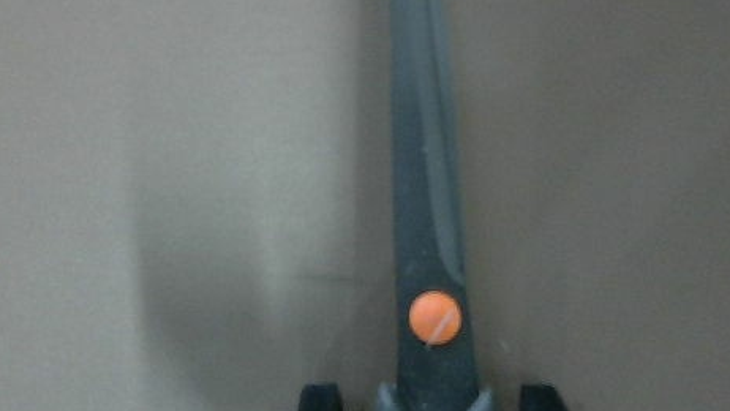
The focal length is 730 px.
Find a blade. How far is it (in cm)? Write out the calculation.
Position in the image: (436, 377)
Edge pixels: (394, 169), (455, 168)
Size in pixels = √((455 − 394)² + (169 − 168)²) = 61 px
Real size ≈ 1.2 cm
Distance from the camera = focal length × real size / size in pixels = 730 × 1.2 / 61 = 14.4 cm
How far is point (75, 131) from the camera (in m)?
0.151
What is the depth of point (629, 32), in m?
0.146
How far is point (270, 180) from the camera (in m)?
0.151
